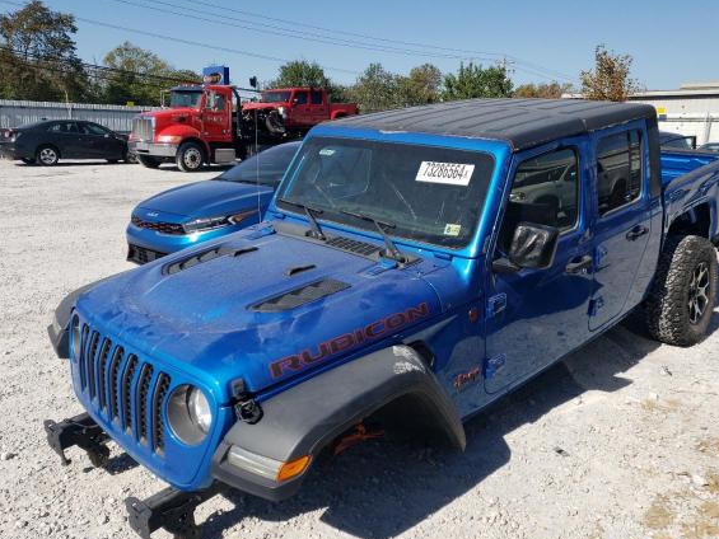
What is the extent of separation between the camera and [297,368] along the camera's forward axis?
2.45m

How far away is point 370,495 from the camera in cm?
317

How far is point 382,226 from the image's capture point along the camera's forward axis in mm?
3383

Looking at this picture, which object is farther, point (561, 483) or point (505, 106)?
point (505, 106)

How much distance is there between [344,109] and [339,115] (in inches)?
15.9

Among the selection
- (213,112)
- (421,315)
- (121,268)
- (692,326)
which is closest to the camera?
(421,315)

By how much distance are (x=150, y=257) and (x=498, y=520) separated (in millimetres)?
4744

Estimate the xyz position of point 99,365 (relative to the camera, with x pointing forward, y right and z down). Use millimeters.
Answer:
(2819, -1175, 435)

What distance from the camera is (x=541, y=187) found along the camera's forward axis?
351cm

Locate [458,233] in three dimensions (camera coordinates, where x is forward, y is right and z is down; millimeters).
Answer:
(3138, 502, -183)

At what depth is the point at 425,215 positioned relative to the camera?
3.28 metres

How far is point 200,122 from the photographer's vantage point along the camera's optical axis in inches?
743

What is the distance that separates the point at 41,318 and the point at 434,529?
14.1 feet

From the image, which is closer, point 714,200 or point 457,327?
point 457,327

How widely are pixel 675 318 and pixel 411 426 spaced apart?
2908 millimetres

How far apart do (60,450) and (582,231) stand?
3092 millimetres

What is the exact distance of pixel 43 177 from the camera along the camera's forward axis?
1703 cm

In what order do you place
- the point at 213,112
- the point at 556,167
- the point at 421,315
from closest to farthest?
the point at 421,315 < the point at 556,167 < the point at 213,112

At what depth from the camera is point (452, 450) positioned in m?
3.38

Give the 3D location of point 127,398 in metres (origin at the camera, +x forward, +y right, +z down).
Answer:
(2.67, -0.99, 0.55)

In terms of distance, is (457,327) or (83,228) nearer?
(457,327)

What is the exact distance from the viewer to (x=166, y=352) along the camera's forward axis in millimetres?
2471

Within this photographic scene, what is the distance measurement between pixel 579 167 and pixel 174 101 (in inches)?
712
